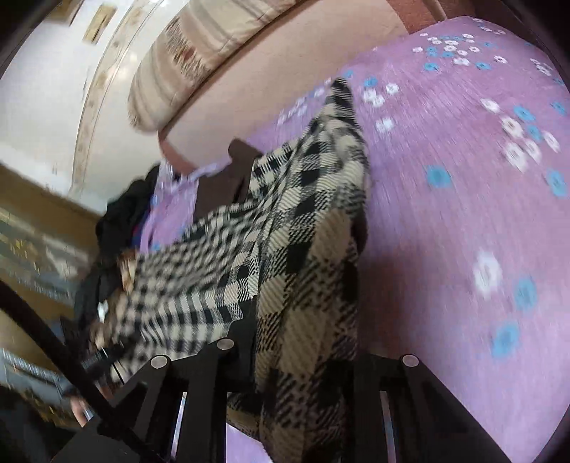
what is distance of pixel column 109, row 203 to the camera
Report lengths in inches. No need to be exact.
28 inches.

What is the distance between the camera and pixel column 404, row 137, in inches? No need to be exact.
7 inches.

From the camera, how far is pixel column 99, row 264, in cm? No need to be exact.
55 centimeters.

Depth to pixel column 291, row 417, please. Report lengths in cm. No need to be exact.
5 centimeters.

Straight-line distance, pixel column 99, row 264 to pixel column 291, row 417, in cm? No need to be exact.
80 centimeters.

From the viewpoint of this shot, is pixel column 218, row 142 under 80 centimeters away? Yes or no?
Yes.

